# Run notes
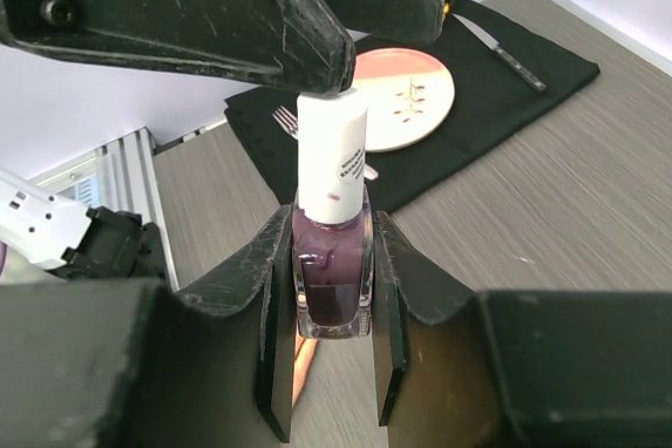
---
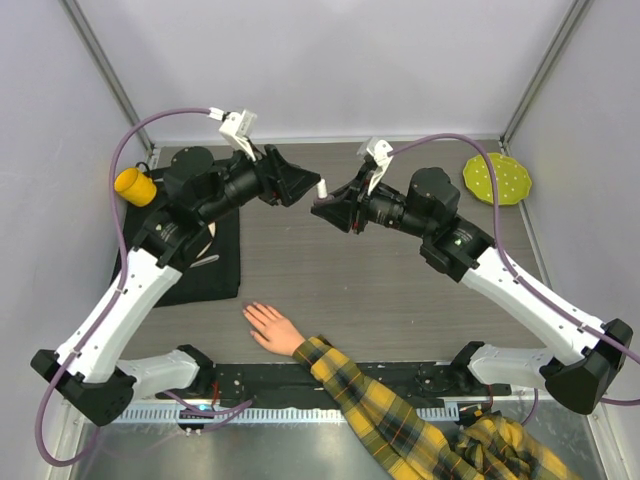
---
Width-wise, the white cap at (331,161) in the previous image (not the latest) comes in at 15 mm.
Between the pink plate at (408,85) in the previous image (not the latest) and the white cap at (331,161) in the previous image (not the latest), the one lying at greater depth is the pink plate.
